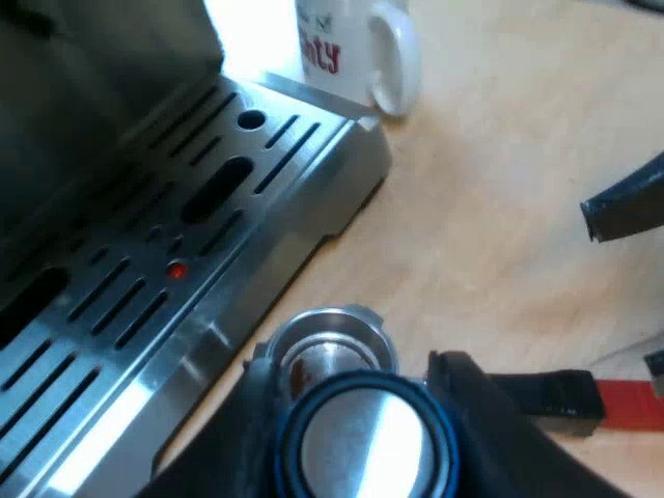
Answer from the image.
How far away does the spot at <558, 448> sit from the point where this was shot?
Answer:
Close to 8.1 centimeters.
From the camera, how far is the spot at <543, 127>?
Answer:
45.3 centimeters, roughly.
What distance is the spot at <307, 250> from the camera at?
Answer:
I'd say 36.0 centimeters.
Does the camera see the spot at <342, 246> at a greater distance than the spot at <52, 466>? Answer yes or no.
Answer:
Yes.
What distance separates the spot at <553, 205> from the camera?
Answer:
The spot at <553, 205> sits about 40.7 centimeters away.
In this picture, how far from the camera is the spot at <468, 100>?
Answer:
Around 47.6 centimeters.
